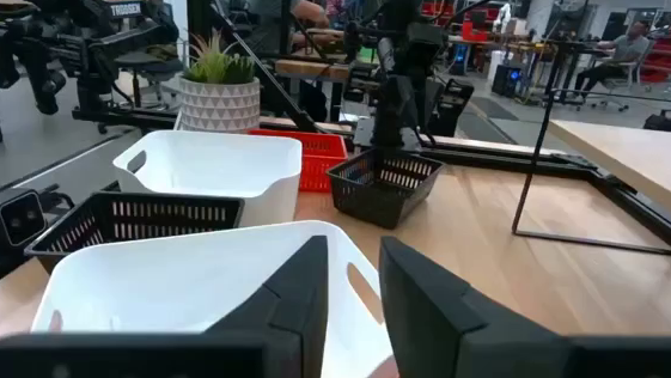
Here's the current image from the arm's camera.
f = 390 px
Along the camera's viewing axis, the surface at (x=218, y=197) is 38 cm out.
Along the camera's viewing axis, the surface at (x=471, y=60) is 349 cm out.
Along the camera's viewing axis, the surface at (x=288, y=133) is 62 cm out.
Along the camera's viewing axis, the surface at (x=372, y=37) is 58 cm out.
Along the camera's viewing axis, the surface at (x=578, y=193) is 65 cm out.
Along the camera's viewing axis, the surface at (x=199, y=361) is 3 cm out.
